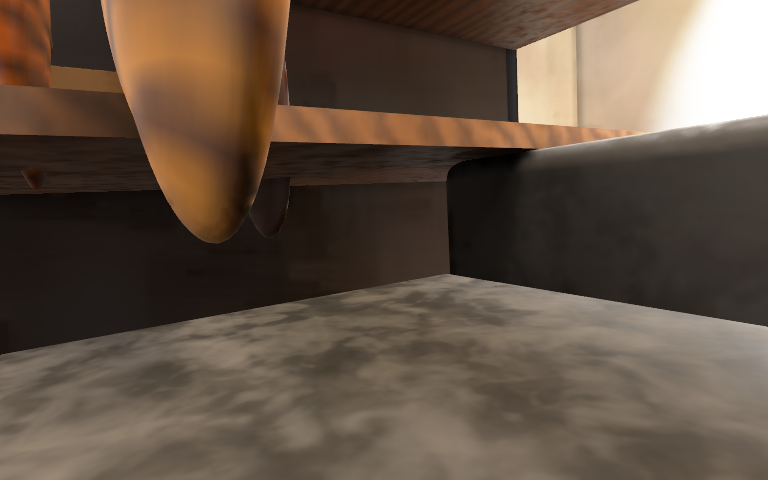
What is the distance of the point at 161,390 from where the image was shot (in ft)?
0.70

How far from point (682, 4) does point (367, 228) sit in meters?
1.61

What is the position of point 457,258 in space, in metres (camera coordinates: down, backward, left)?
(0.028, -0.654, -0.110)

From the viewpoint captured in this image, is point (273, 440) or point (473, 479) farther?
point (273, 440)

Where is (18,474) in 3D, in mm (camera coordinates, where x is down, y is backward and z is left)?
(81, -150, 126)

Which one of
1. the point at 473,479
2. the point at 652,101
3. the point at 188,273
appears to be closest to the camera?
the point at 473,479

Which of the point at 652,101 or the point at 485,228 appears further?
the point at 652,101

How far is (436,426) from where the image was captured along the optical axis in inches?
6.54

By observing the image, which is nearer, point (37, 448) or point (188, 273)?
point (37, 448)

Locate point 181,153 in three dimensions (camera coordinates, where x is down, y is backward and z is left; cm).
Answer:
(-3.3, -16.7, 7.7)

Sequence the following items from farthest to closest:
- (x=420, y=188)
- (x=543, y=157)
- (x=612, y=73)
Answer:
(x=612, y=73) > (x=420, y=188) > (x=543, y=157)

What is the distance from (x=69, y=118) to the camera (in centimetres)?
28.5

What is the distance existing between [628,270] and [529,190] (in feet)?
0.48

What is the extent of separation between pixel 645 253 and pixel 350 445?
38.5cm

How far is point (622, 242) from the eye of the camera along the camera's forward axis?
0.45 m

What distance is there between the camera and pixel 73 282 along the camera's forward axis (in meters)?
0.93

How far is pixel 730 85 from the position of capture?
1.65 metres

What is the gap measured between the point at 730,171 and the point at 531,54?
5.995 ft

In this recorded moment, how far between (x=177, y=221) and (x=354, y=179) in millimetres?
431

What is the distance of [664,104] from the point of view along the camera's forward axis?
1.85 m

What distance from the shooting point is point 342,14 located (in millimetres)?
1244

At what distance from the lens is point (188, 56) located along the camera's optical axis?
141mm

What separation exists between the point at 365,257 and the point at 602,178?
36.17 inches
